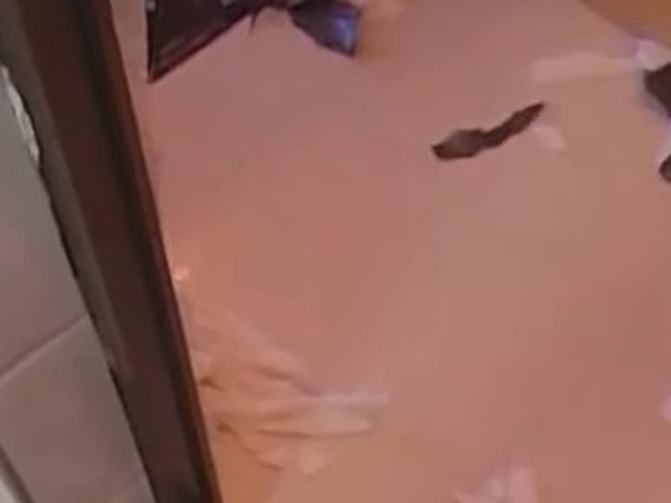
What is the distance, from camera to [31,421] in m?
0.938

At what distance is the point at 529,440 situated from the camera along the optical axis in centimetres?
202.2

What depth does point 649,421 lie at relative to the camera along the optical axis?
1.791 metres

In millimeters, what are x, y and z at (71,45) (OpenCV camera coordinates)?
(-155, -121, 700)

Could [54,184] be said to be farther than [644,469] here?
No

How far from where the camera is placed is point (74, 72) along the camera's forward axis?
0.718 meters

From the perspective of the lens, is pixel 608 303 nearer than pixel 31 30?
No

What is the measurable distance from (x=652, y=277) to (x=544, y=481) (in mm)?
470

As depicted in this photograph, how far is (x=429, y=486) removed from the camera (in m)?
1.428

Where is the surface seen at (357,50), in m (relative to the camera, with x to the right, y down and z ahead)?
(0.038, -0.329, 1.897)

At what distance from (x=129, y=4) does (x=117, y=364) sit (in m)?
0.316

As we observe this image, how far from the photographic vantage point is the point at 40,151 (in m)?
0.758

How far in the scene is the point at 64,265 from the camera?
0.858m

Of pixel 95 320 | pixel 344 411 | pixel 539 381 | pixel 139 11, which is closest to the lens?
pixel 139 11

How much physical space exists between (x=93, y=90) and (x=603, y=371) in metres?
1.262

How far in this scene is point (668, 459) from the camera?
177.6 cm

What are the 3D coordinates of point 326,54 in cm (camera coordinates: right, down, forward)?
(-1.2, -31.9, 187.9)

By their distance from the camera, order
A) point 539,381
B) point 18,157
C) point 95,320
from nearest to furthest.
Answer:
1. point 18,157
2. point 95,320
3. point 539,381

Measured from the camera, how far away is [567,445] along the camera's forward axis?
1961 mm

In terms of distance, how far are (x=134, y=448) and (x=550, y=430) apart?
1073 mm

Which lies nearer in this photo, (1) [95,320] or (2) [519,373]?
(1) [95,320]

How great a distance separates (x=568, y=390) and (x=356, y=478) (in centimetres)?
59.9

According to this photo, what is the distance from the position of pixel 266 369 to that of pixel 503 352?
62.2cm
